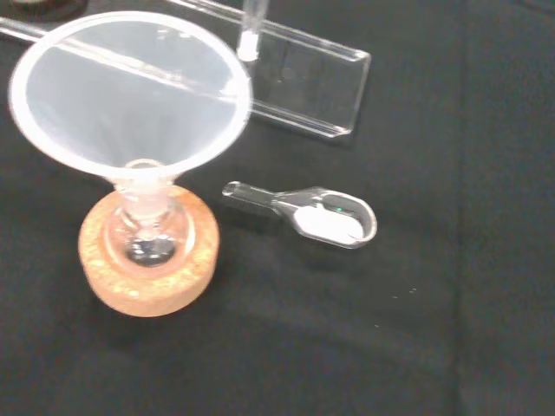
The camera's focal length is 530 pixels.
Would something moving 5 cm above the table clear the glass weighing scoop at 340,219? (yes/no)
Yes
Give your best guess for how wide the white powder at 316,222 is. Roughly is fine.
I'd say 2 cm.
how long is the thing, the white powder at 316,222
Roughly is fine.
5 cm end to end.
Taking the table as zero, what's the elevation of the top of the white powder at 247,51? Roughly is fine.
It reaches 3 cm.
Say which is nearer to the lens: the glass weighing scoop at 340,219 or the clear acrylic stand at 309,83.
the glass weighing scoop
